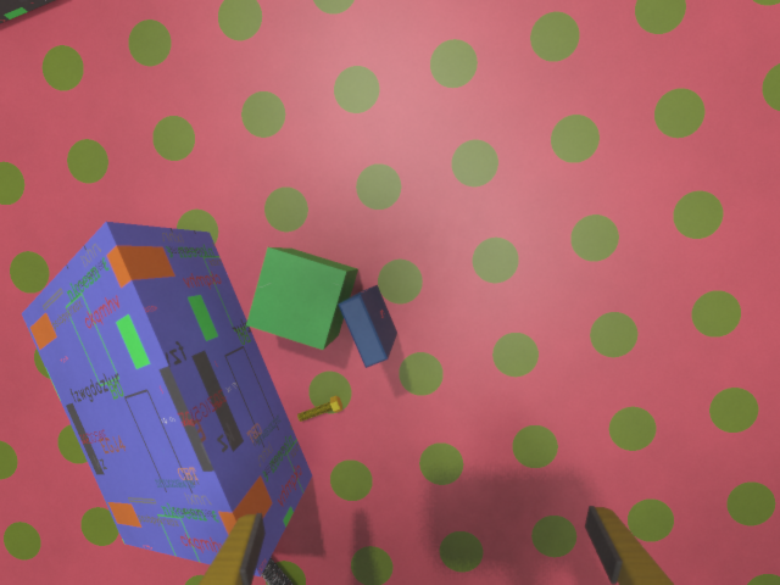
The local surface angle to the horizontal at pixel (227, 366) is 90 degrees.
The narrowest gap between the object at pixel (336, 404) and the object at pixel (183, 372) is 8 mm.
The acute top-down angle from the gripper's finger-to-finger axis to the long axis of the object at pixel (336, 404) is 21 degrees.
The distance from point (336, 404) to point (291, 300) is 68 mm.
